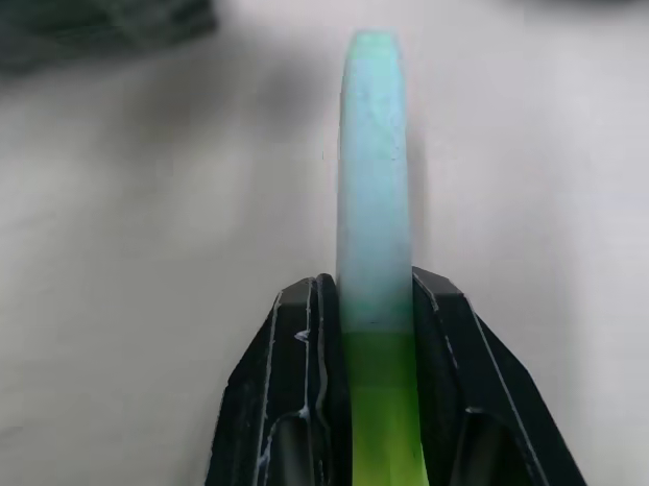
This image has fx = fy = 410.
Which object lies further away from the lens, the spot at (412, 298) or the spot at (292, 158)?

The spot at (292, 158).

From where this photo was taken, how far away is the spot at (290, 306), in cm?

Approx. 7.3 cm.

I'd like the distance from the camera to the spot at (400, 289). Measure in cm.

Approx. 8.1 cm.

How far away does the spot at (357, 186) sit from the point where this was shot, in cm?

Approx. 8.7 cm.

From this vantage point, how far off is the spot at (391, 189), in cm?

Approx. 8.7 cm.

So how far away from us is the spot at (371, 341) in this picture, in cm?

Approx. 7.8 cm.

